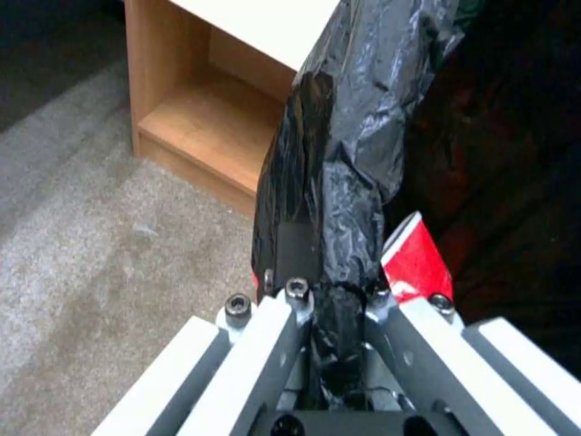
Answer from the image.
Input: How far apart are the spot at (72,379) and the spot at (103,166) in real space, point to point (cm)? Digits only.
Output: 32.6
Input: At what distance from the camera does the spot at (103,166) appear (cm)? Digits only.
Output: 60.0
Input: Which is farther from the spot the photo was taken from, the spot at (75,223) or the spot at (433,265)?
Output: spot at (75,223)
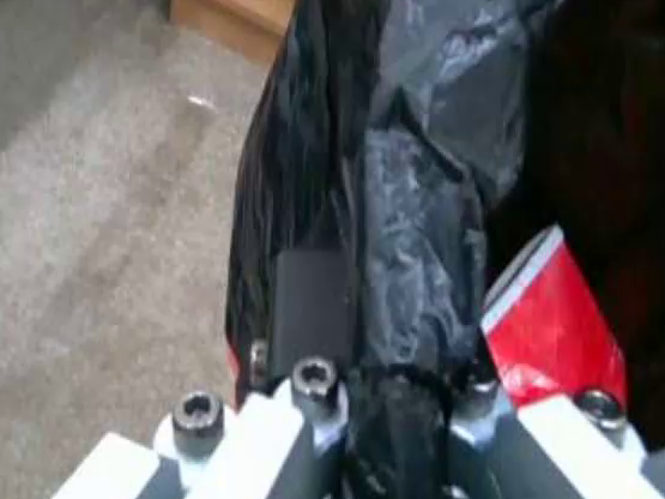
Input: How far apart are the spot at (222,154) and the spot at (636,359) in real space, point to point (cm)? Digits only.
Output: 60.2
Input: At what distance from the camera does the spot at (144,70) appear (cm)? Digits only.
Output: 83.0
Input: Which is farther from the spot the photo was taken from, the spot at (118,91) or the spot at (112,422)?
Output: spot at (118,91)
